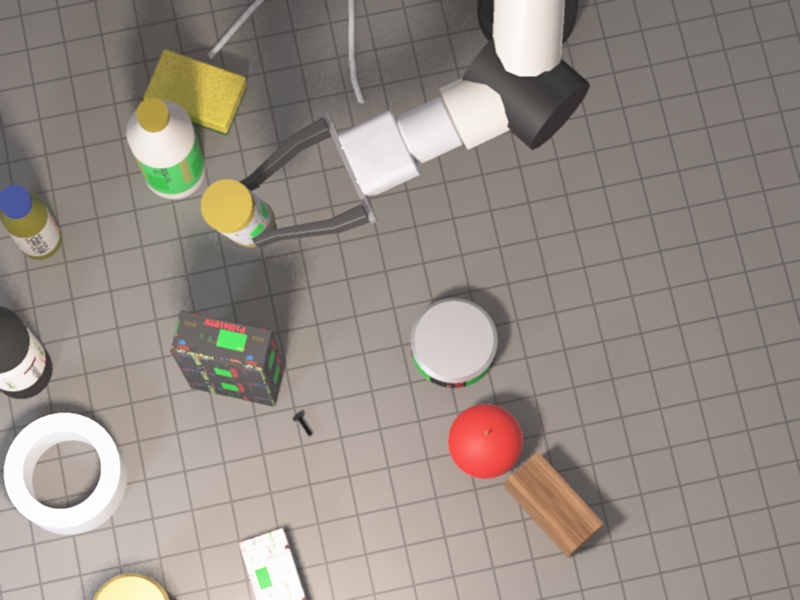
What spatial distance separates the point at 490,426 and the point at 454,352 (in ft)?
0.30

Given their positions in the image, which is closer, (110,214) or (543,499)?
(543,499)

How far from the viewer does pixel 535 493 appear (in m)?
1.88

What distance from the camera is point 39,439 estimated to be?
1.89 metres

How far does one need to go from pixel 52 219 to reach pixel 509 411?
488 millimetres

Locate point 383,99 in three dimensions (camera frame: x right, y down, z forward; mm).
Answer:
(-17, -206, 2023)

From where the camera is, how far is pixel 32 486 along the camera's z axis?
6.318 feet

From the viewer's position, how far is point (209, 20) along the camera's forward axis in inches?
80.63

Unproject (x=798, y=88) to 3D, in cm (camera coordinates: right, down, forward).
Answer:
(40.8, -21.7, 202.0)

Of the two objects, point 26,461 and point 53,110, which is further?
point 53,110

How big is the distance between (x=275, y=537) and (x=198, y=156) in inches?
15.12

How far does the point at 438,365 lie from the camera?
1916 mm

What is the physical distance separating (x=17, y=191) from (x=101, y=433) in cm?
24.4

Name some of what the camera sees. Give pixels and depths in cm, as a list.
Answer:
- box (228,358): 178.8 cm
- can (453,343): 192.1 cm

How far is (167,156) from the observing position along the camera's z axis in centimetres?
188.4

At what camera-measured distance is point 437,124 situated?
173.9 centimetres

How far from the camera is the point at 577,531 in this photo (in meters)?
1.87
